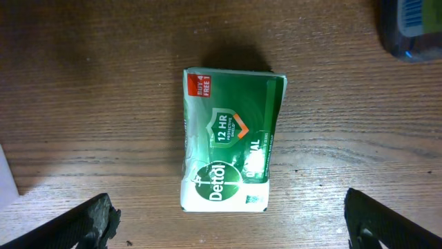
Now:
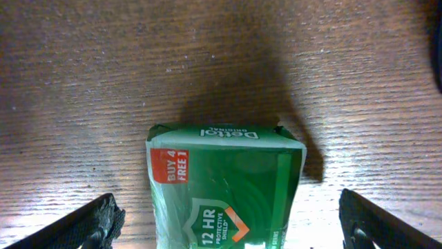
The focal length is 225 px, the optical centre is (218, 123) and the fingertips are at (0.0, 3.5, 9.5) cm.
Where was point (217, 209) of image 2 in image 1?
[228, 115]
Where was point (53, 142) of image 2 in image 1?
[113, 84]
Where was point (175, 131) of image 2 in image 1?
[201, 67]
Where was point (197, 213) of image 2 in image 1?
[215, 117]
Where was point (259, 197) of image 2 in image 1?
[255, 108]
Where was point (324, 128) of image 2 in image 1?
[303, 75]
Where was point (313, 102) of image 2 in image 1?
[295, 55]
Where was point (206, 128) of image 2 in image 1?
[220, 68]
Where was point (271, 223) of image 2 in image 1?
[263, 126]
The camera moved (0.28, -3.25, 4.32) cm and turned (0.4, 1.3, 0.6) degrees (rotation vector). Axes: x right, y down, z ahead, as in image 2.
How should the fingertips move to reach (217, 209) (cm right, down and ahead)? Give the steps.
Match in image 1: (228, 115)
Lens distortion: small
With the camera's turn undone = (228, 115) rotated by (-0.4, -1.3, -0.6) degrees = (223, 117)
Parallax in y = 117 - 209 = -92 px
Pixels from centre = 117 - 123 = -6 px
Depth = (focal length * move down - pixels from centre * move ahead) / parallax = (225 * (-3.25) - (-6) * 4.32) / (-92) = (-731.25 - (-25.92)) / (-92) = -705.33 / (-92) = 7.7 cm
Right of the camera = (x - centre x) * depth / focal length = (217 - 218) * 7.7 / 225 = 0.0 cm
Down from the camera = (y - centre y) * depth / focal length = (209 - 123) * 7.7 / 225 = 2.9 cm
From the fingertips = (right, down, depth) - fingertips = (0.0, 2.9, 7.7) - (0.0, 3.5, 9.5) = (0.0, -0.6, -1.8) cm
If I closed now, would that point be between the fingertips? maybe
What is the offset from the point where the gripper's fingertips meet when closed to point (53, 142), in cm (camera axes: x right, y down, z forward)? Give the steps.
Match in image 1: (113, 84)
Lens distortion: small
With the camera's turn undone = (113, 84) rotated by (-0.4, -1.3, -0.6) degrees = (106, 86)
Parallax in y = 86 - 142 = -56 px
Pixels from centre = 86 - 123 = -37 px
Depth = (focal length * move down - pixels from centre * move ahead) / parallax = (225 * (-3.25) - (-37) * 4.32) / (-56) = (-731.25 - (-159.84)) / (-56) = -571.41 / (-56) = 10.2 cm
Right of the camera = (x - centre x) * depth / focal length = (53 - 218) * 10.2 / 225 = -7.5 cm
Down from the camera = (y - centre y) * depth / focal length = (142 - 123) * 10.2 / 225 = 0.9 cm
From the fingertips = (right, down, depth) - fingertips = (-7.5, 0.9, 10.2) - (0.0, 3.5, 9.5) = (-7.5, -2.6, 0.7) cm
If I closed now, would that point be between the fingertips? no
